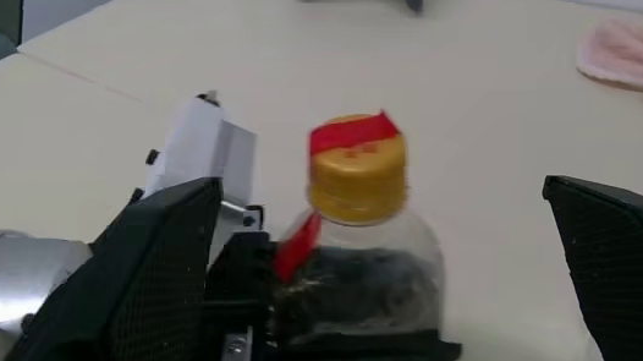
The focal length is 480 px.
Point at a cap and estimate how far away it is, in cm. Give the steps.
Position in the image: (358, 180)
Opposite edges: (358, 115), (358, 222)
Span in the image = 222 - 115 = 107 px
Physical span ≈ 3.1 cm
Depth = focal length × physical span / span in the image = 480 × 3.1 / 107 = 13.9 cm
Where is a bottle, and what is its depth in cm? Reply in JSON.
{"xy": [361, 266], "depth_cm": 15.1}
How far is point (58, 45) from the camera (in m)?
0.570
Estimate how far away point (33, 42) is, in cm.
58.3
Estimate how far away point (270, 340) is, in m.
0.157
